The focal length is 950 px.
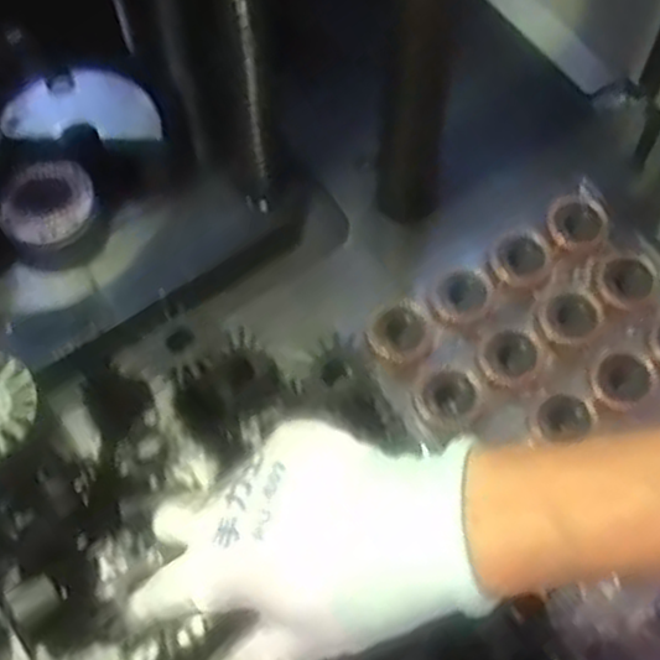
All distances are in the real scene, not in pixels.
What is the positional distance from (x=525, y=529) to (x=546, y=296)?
0.238 metres

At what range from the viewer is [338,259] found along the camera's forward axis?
1.936ft

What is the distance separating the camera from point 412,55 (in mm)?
473

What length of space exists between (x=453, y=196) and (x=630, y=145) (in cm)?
12.4

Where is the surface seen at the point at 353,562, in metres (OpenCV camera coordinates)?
(0.009, 0.084, 0.346)

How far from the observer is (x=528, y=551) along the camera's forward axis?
33.1cm

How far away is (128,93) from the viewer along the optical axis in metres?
0.525

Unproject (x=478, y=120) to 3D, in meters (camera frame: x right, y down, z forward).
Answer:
(0.097, -0.137, 0.613)

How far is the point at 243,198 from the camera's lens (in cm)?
56.3

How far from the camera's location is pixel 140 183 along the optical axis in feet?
1.839

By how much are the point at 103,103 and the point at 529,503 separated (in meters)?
0.330

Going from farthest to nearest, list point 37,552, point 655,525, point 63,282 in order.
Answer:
point 63,282 > point 37,552 > point 655,525

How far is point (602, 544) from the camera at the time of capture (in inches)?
12.85

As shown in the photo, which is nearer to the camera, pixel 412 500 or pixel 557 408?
pixel 412 500

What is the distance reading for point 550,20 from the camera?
65.9cm

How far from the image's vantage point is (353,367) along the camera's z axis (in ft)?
1.733

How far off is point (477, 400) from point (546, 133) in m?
0.209

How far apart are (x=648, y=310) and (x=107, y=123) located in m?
0.320

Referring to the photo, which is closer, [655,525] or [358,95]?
[655,525]

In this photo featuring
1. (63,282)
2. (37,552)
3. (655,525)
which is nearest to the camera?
(655,525)

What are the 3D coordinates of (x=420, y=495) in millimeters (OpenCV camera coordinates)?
(33, 61, 351)

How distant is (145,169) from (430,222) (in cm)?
17.8
